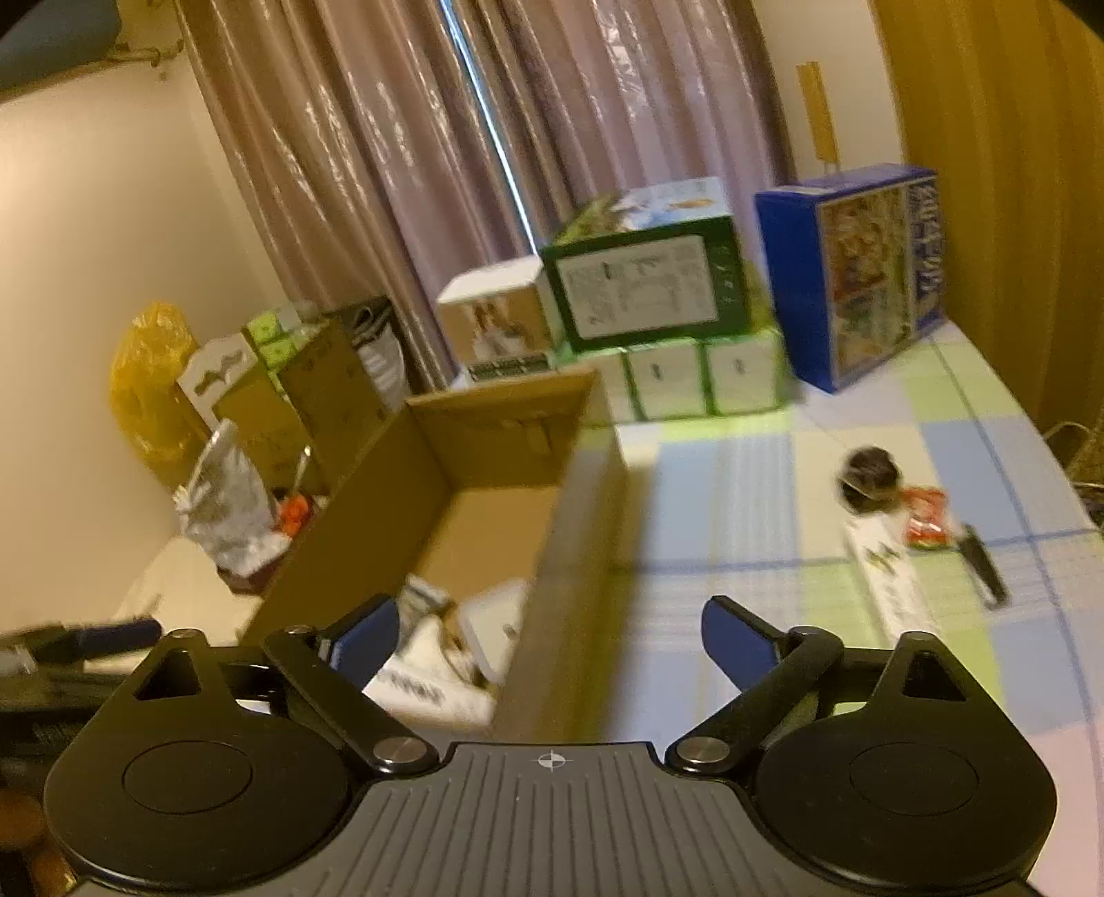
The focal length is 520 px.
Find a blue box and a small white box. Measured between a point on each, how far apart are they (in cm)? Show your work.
Blue box: pixel (853, 244), depth ≈ 45.0 cm
Small white box: pixel (664, 368), depth ≈ 55.7 cm
Gap across the image ≈ 24.1 cm
Depth gap = 55.7 - 45.0 = 10.7 cm
Straight-line distance = sqrt(gap across the image^2 + depth gap^2) = sqrt(24.1^2 + 10.7^2) = 26.4 cm
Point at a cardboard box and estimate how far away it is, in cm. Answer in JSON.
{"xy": [646, 265], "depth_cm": 49.2}
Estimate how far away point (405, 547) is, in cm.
51.9
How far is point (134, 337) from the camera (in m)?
1.200
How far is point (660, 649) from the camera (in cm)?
37.7
